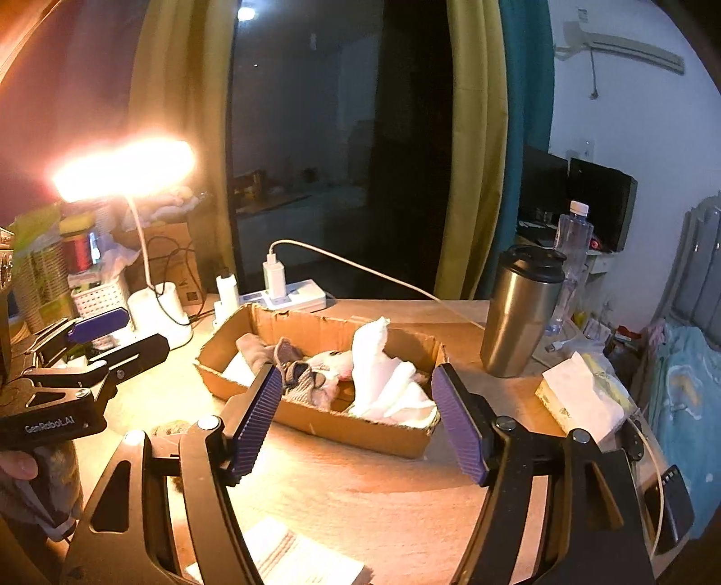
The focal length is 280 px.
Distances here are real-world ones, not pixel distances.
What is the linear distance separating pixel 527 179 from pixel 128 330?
152.8 cm

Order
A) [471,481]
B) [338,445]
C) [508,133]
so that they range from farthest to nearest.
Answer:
[508,133]
[338,445]
[471,481]

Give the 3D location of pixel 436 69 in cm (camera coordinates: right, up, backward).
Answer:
(26.9, 76.1, -68.0)

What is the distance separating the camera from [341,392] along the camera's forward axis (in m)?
0.304

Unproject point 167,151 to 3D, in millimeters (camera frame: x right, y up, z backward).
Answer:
(-190, 144, -203)

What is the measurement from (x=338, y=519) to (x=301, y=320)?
0.238 metres

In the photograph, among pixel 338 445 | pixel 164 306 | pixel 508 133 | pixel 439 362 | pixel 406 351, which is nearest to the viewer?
pixel 338 445

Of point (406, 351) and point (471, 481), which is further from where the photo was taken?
point (406, 351)

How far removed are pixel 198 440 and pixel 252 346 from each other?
24.8cm

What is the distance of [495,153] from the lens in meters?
0.734

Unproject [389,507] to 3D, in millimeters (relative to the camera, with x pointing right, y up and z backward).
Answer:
(29, -190, -193)

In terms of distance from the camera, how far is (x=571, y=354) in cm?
34.0

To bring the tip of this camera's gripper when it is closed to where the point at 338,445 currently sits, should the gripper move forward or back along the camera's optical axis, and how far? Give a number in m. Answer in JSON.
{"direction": "forward", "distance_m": 0.125}

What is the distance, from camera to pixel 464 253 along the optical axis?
0.864 meters

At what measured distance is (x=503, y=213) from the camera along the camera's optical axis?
0.843m

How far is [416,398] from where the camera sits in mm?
237

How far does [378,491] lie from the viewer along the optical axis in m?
0.209

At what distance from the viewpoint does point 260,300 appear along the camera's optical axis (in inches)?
17.63

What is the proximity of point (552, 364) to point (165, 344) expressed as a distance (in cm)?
46.7

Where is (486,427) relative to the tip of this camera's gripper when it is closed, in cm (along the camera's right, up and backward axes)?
(3.9, -0.5, 5.7)

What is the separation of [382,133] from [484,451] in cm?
88.8

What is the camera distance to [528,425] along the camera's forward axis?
25.5cm

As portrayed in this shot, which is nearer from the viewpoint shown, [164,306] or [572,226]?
[572,226]

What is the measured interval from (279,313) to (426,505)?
28.2 cm

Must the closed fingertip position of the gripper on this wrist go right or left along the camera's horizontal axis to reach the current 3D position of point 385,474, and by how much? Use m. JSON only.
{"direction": "right", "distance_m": 0.027}

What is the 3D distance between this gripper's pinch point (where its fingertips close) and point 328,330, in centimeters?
21.4

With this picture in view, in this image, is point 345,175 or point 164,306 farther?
point 345,175
